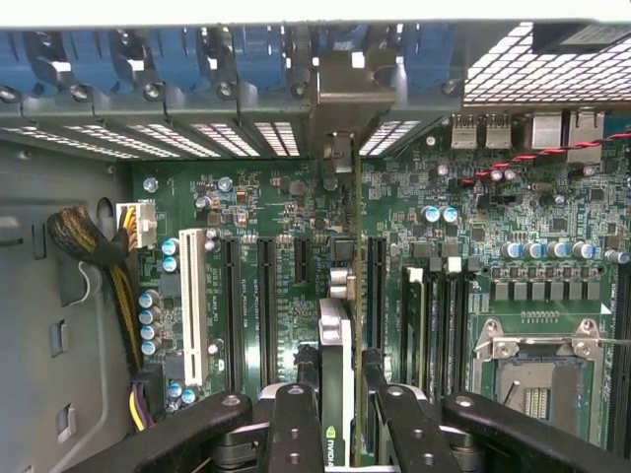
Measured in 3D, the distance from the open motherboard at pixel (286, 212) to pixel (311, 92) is 11 centimetres.
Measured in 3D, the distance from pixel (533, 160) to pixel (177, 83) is 19 centimetres.
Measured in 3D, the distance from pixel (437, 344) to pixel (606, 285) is 10 centimetres.
